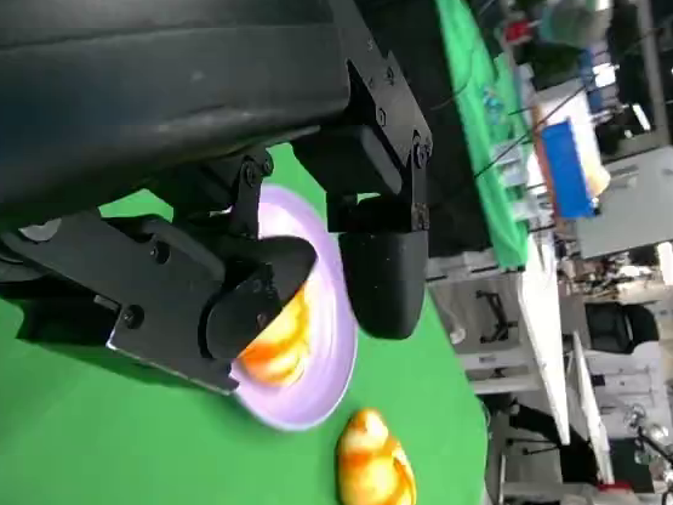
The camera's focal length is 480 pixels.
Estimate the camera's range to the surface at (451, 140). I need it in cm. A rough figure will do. 93 centimetres
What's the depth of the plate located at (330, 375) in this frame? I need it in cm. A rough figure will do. 43 centimetres
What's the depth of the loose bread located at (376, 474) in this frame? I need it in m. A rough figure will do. 0.43 metres
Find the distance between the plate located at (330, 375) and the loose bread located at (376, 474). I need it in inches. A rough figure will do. 4 inches
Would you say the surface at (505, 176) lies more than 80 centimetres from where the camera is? yes
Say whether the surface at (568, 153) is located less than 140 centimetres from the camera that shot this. yes
